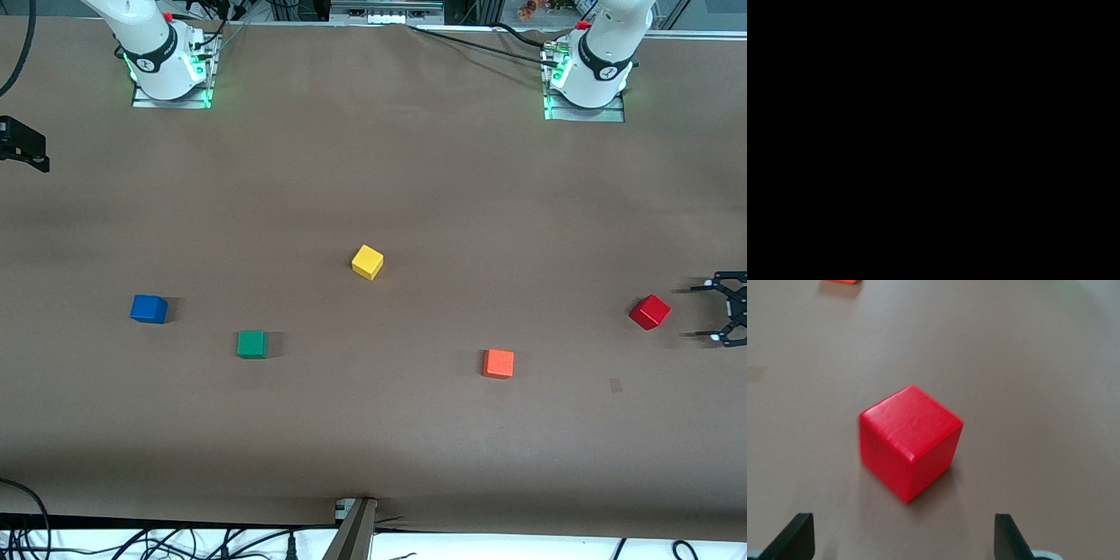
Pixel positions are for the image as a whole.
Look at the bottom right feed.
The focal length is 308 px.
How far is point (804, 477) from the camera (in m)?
0.21
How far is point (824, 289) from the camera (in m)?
0.42
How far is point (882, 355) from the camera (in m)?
0.32
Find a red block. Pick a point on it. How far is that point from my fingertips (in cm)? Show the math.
Where the fingertips would meet: at (905, 520), depth ~ 16.4 cm
Red block: at (910, 442), depth ~ 18.0 cm
Forward = object depth - fingertip depth = 18.0 - 16.4 = 1.6 cm
Right of the fingertips ~ 0.2 cm
Down from the fingertips ~ -4.0 cm
Straight-line distance = sqrt(forward**2 + right**2 + down**2) = sqrt(1.6**2 + 0.2**2 + (-4.0)**2) = 4.3 cm
